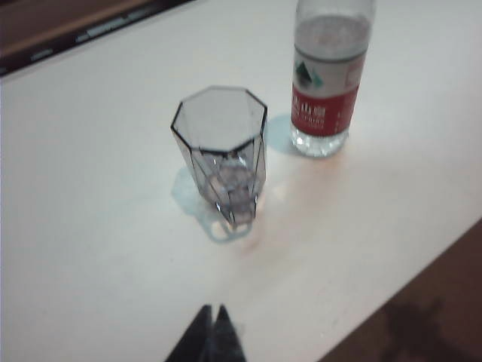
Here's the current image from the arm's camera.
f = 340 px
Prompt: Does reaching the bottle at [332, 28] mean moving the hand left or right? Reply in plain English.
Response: Right, no doubt.

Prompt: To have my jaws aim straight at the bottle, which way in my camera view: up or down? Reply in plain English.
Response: Up, in its own frame.

